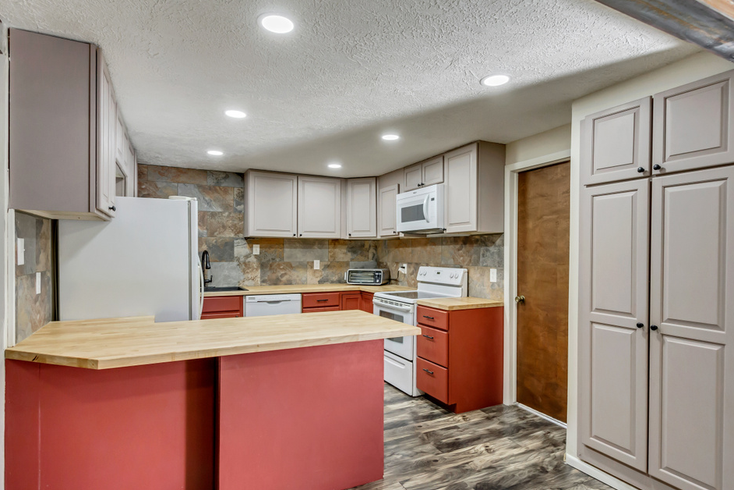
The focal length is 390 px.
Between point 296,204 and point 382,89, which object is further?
point 296,204

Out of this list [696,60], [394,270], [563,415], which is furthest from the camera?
[394,270]

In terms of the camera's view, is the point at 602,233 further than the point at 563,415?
No

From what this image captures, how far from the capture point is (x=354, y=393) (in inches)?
84.8

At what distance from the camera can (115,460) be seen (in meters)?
1.83

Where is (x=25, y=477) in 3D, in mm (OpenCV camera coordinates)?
(-1439, 982, 1675)

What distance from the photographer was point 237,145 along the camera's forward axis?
3.45 metres

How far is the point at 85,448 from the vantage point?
1.78 metres

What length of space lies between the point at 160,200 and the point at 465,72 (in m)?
2.13

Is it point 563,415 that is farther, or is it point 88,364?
point 563,415

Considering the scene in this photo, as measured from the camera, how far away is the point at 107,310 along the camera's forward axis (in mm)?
2537

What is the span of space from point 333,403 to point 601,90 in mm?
2295

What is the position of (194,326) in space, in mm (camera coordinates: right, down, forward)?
(-933, 443, 2149)

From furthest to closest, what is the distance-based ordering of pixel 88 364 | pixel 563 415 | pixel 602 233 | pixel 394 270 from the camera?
1. pixel 394 270
2. pixel 563 415
3. pixel 602 233
4. pixel 88 364

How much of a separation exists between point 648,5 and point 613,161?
97 cm

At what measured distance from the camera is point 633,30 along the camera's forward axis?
1621 millimetres

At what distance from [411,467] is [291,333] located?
3.85 ft

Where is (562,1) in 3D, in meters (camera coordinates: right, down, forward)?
(0.72, -0.89, 1.45)

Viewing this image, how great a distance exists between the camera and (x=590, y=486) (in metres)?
2.13

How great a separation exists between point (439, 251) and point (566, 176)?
1586mm

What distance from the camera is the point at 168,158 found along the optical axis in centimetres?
394

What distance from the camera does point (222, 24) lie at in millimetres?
1631

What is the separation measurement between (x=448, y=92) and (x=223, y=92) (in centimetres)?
131
